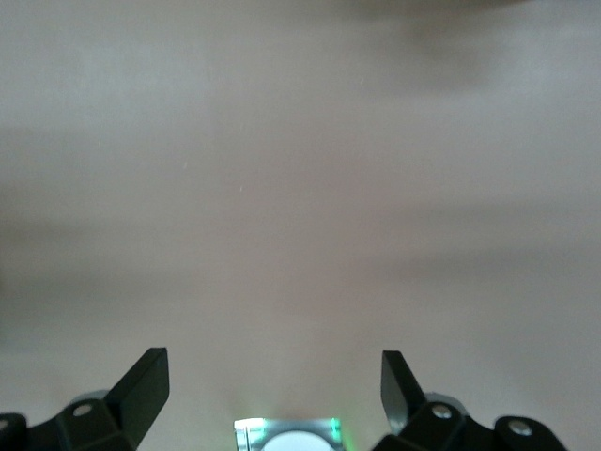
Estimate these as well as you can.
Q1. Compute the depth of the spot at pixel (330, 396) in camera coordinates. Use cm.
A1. 65.8

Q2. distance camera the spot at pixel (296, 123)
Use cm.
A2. 52.5

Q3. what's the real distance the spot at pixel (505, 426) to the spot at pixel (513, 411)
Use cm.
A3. 71.3

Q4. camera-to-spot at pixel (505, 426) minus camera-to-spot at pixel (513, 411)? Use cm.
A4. -56.3

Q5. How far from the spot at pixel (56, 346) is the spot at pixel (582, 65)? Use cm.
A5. 94.2

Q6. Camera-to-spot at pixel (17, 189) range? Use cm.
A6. 56.0

